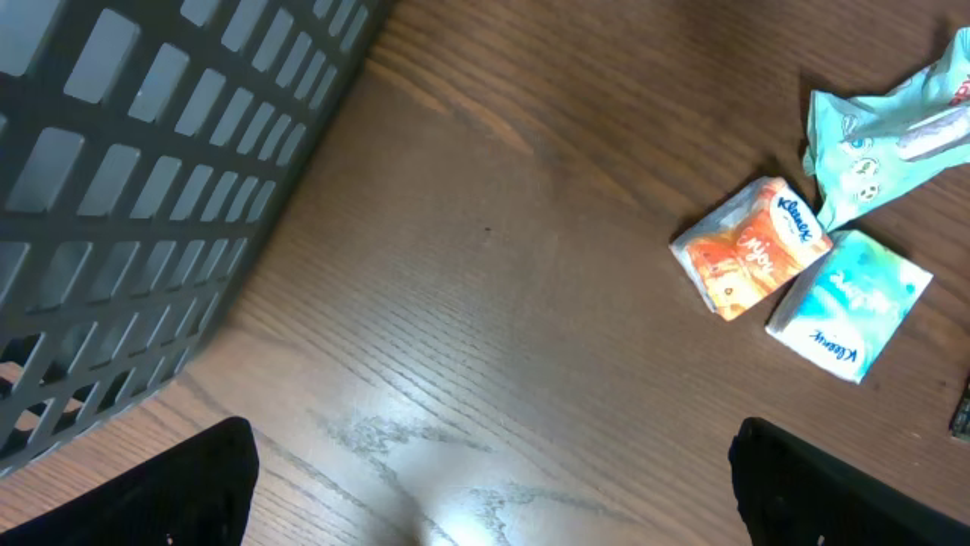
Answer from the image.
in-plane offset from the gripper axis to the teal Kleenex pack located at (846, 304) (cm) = right: 20.0 and down: 6.2
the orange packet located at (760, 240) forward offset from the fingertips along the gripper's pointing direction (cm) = 18.2
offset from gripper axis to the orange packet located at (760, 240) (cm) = right: 15.1 and down: 3.0
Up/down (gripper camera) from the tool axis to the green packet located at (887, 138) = up
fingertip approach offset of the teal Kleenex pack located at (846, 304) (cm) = 16.7
